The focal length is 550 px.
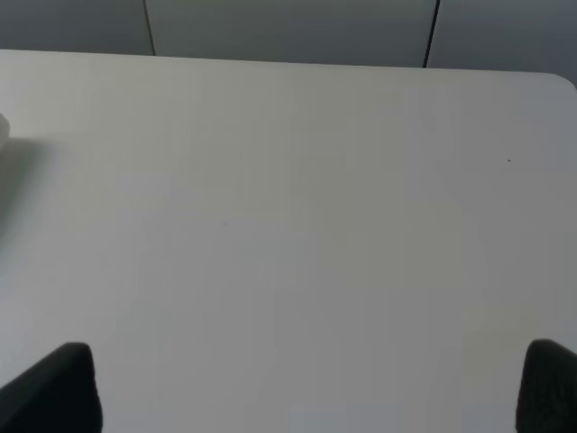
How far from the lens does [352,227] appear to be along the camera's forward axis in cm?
47.9

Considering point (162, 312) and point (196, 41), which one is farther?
point (196, 41)

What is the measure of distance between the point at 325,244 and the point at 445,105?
0.233 metres

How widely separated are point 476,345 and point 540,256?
109 millimetres

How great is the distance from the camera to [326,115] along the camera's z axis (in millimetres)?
573

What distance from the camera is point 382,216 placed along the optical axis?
489 mm

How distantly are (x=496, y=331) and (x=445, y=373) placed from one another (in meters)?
0.056

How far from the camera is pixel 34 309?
418mm

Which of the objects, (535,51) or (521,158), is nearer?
(521,158)

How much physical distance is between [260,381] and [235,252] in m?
0.114

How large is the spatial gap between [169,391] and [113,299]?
0.290 feet

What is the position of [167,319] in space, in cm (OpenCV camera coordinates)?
(-9.3, 7.7, 41.7)

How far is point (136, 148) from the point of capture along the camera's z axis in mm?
532

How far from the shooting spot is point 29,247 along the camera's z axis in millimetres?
454

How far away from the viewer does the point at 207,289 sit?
0.435 meters

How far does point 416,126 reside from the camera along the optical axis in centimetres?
56.7

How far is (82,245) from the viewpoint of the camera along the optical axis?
0.457m

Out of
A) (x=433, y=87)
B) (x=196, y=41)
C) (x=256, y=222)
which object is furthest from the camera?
(x=196, y=41)

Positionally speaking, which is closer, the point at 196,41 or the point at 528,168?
the point at 528,168

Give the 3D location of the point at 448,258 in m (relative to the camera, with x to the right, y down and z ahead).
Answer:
(0.132, 0.034, 0.461)

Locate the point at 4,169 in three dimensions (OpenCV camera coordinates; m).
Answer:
(-0.263, -0.045, 0.509)

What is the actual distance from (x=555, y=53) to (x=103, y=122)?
0.561 metres

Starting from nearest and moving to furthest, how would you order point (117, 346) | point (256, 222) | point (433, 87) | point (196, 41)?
point (117, 346) < point (256, 222) < point (433, 87) < point (196, 41)
